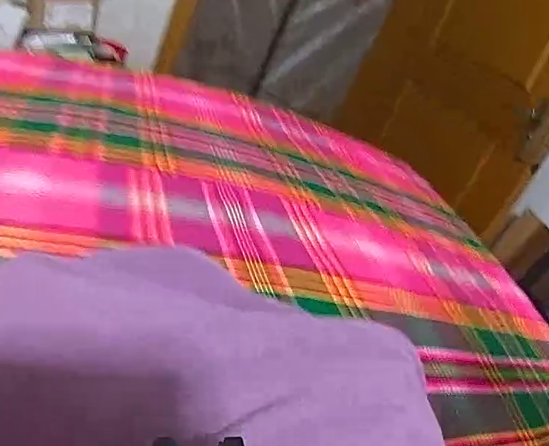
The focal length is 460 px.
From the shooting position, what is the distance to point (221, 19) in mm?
1632

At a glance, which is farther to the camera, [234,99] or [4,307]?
[234,99]

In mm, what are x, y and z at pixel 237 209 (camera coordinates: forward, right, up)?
(357, -29, 11)

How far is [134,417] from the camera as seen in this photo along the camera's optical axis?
126mm

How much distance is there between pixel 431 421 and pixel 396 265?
0.755 ft

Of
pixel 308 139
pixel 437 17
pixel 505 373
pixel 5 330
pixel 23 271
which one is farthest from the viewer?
pixel 437 17

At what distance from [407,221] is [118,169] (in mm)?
345

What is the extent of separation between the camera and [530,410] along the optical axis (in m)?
0.322

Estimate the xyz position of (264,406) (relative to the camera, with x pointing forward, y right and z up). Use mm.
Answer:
(150, -3, -64)

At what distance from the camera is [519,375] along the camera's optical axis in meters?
0.360

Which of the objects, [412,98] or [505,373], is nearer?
[505,373]

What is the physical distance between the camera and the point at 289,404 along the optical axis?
0.512 ft

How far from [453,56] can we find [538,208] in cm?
53.8

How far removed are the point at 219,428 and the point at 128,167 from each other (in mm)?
257

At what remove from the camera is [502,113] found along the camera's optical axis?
1.100m

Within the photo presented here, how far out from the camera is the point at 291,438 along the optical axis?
14.6 centimetres

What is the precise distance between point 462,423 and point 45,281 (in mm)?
265

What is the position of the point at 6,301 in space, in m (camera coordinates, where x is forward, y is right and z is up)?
(0.142, -0.097, -0.025)

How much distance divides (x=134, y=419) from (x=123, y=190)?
0.703 ft

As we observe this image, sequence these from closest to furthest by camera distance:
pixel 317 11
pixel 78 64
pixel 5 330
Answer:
pixel 5 330 → pixel 78 64 → pixel 317 11

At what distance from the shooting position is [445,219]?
0.633 meters

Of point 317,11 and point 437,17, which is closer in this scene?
point 437,17
